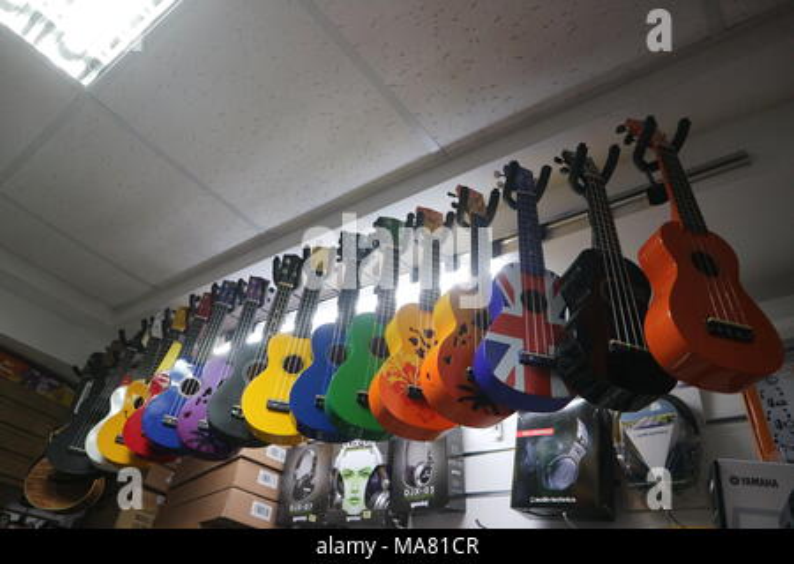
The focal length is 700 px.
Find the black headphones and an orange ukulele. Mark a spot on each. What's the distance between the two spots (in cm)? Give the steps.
Black headphones: pixel (676, 453), depth ≈ 159.3 cm
Orange ukulele: pixel (696, 286), depth ≈ 123.7 cm
Offset in the image plane ≈ 39.9 cm
Depth offset = 159.3 - 123.7 = 35.6 cm
Distance = √(offset in the image plane² + depth offset²) = √(39.9² + 35.6²) = 53.5 cm
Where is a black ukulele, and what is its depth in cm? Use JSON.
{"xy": [606, 305], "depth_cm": 130.0}
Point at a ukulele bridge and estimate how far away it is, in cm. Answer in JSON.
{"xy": [729, 330], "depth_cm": 116.8}
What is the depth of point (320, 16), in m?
1.742
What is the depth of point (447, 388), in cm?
133.7
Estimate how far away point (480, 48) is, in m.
1.763
